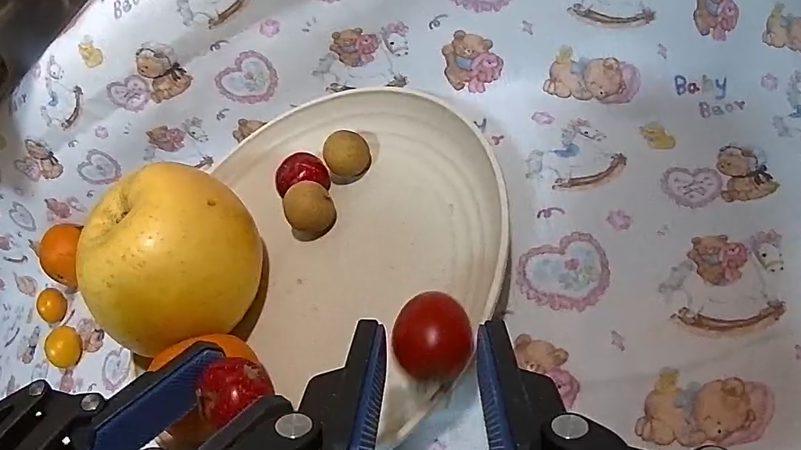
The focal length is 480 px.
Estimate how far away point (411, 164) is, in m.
0.223
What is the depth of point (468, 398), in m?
0.156
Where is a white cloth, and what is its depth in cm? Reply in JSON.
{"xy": [705, 12], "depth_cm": 19.6}
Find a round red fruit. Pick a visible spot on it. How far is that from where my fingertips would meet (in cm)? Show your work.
Where the fingertips would meet: at (435, 342), depth ≈ 12.9 cm
Round red fruit: at (431, 336), depth ≈ 12.7 cm
Forward = object depth - fingertip depth = 12.7 - 12.9 = -0.2 cm
Right of the fingertips ≈ -0.1 cm
Down from the fingertips ≈ -0.2 cm
Distance = sqrt(forward^2 + right^2 + down^2) = sqrt((-0.2)^2 + (-0.1)^2 + (-0.2)^2) = 0.3 cm
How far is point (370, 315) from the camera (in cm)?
18.7
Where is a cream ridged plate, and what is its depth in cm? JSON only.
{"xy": [479, 185], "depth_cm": 19.1}
